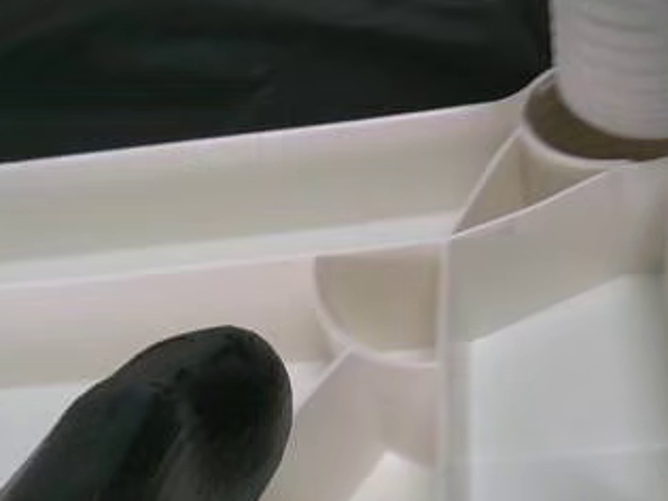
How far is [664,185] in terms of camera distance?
0.631ft

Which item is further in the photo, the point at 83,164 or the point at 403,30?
the point at 403,30

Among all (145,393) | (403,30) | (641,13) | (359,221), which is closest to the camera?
(145,393)

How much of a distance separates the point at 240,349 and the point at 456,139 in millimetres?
137

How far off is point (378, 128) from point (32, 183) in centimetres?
9.5

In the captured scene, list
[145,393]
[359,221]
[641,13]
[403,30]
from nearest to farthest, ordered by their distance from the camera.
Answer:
[145,393] → [641,13] → [359,221] → [403,30]

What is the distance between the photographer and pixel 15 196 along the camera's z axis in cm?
24.6

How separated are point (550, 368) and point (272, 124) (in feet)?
0.495

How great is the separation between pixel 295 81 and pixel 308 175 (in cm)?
10.3

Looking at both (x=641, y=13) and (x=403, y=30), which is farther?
(x=403, y=30)

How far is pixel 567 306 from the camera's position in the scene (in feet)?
0.645

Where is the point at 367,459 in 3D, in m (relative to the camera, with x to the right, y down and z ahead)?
(0.007, 0.043, 0.174)

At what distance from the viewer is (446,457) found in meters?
0.163

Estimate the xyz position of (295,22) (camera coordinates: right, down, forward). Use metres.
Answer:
(-0.014, -0.090, 0.352)

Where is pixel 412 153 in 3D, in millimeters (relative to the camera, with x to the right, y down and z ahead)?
(20, -24, 220)

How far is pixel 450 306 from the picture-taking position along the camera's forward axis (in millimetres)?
189

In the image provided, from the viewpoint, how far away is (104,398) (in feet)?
0.260

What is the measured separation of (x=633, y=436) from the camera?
16.4 centimetres

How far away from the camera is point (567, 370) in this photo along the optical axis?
7.18 inches

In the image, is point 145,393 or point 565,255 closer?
point 145,393

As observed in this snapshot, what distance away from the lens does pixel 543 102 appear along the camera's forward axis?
0.213 m
